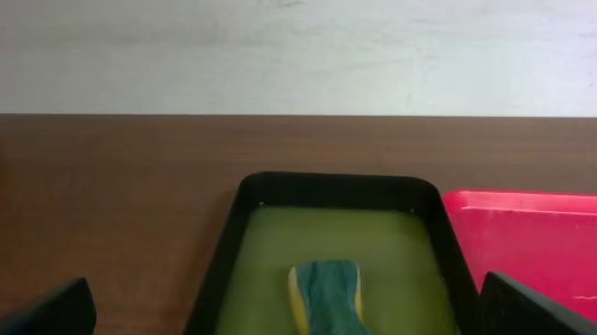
Of pixel [577, 93] and pixel [474, 325], the one in front from the camera's view is pixel [474, 325].
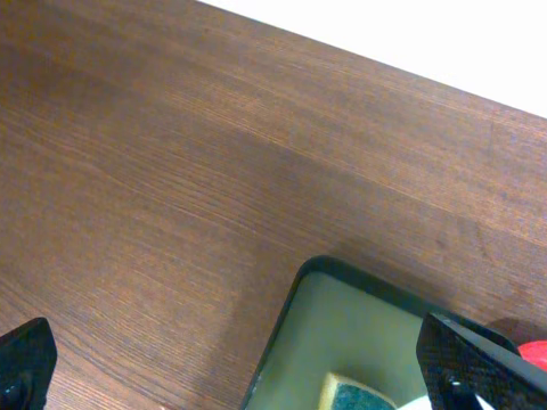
Of pixel [186, 33] and pixel [334, 363], the one in front from the camera's view is pixel [334, 363].
